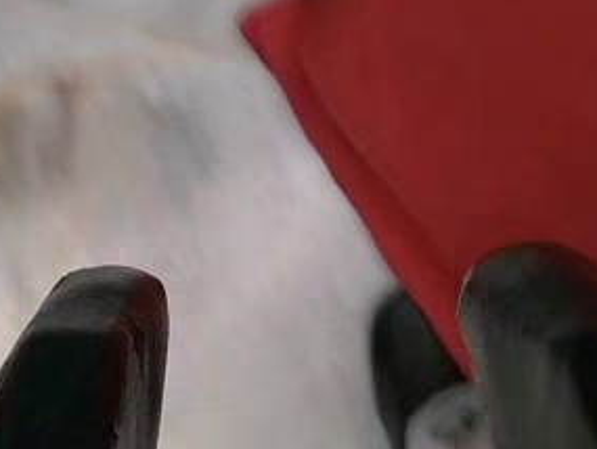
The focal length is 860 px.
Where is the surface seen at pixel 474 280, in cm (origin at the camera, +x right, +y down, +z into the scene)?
(2.1, 0.7, 10.4)

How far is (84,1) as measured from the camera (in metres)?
0.647

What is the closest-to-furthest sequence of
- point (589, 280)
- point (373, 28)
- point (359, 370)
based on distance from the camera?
point (589, 280)
point (373, 28)
point (359, 370)

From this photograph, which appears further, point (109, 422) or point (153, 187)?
point (153, 187)

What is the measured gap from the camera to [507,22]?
42.0 centimetres

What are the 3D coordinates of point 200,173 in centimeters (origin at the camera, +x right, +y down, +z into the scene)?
(-7.5, -3.9, 64.4)

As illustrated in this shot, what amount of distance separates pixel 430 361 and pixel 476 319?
0.520 meters

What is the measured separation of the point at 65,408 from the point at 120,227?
1.945ft

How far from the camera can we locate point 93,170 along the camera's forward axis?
64.7 centimetres

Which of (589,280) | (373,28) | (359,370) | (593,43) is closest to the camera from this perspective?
(589,280)

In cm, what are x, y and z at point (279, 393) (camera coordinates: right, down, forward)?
(-1.5, 12.8, 64.2)

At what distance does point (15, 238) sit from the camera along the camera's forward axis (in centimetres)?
64.8

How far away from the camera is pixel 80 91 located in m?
0.647

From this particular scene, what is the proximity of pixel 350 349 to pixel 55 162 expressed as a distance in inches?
10.51

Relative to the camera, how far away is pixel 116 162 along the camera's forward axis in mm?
646

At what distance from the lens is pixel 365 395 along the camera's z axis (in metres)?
0.640

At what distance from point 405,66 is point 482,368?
41.4 centimetres

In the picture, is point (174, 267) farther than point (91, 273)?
Yes

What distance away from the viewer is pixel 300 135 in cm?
64.0

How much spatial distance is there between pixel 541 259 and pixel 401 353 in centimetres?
53.3

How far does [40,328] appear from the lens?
0.077 meters

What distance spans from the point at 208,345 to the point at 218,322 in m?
0.019

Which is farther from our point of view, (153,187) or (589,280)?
(153,187)
